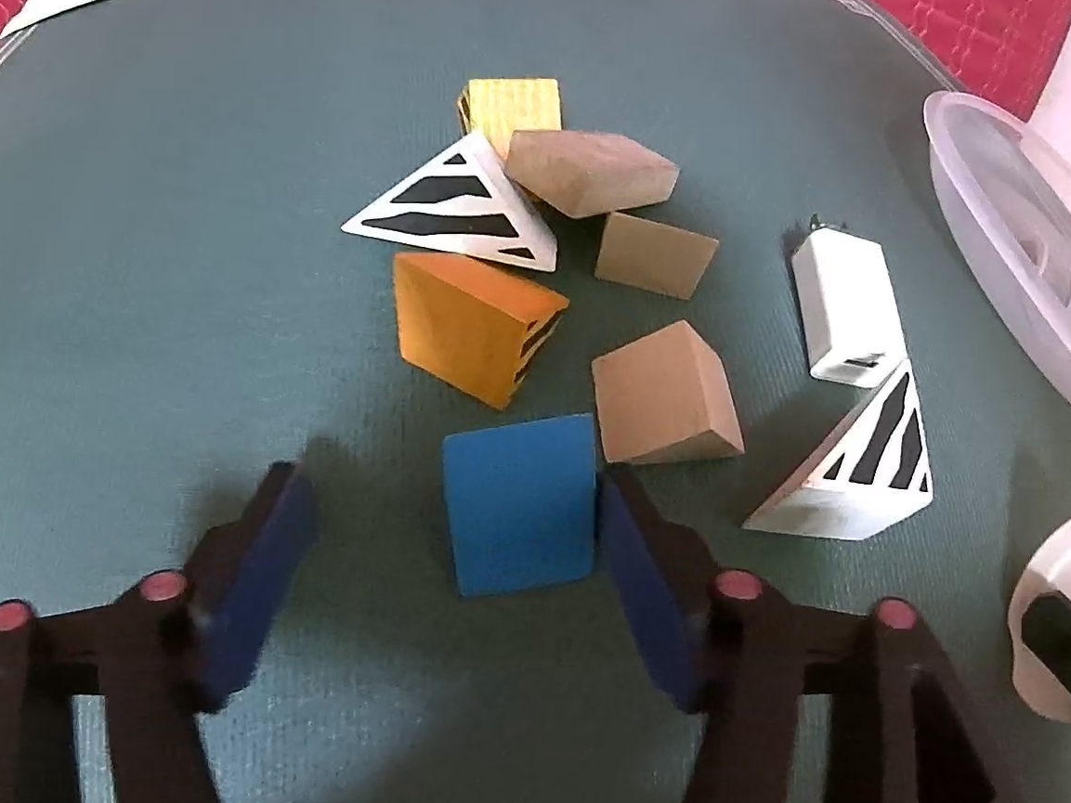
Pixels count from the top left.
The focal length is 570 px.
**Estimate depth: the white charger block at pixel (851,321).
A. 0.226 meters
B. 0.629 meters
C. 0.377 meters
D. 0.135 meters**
D. 0.135 meters

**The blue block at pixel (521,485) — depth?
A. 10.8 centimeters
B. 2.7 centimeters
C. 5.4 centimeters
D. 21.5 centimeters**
A. 10.8 centimeters

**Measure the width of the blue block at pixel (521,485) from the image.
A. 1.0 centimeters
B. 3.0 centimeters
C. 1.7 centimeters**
B. 3.0 centimeters

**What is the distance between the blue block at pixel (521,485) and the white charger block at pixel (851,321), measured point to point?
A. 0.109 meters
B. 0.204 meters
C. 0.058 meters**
A. 0.109 meters

